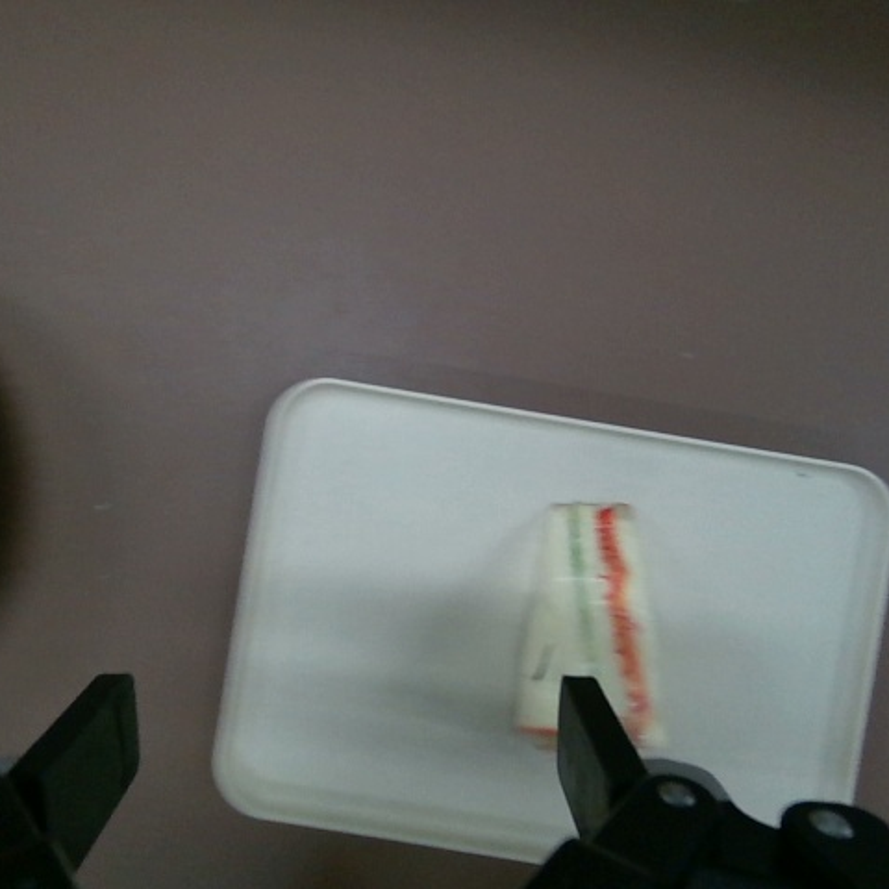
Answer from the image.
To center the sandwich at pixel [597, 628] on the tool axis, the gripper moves 12.8 centimetres to the right and 9.6 centimetres down.
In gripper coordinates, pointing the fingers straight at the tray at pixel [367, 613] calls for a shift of 1.0 centimetres to the left and 8.8 centimetres down.
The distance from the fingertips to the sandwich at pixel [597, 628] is 30.0 centimetres.
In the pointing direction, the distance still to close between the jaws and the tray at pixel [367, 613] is 25.8 centimetres.
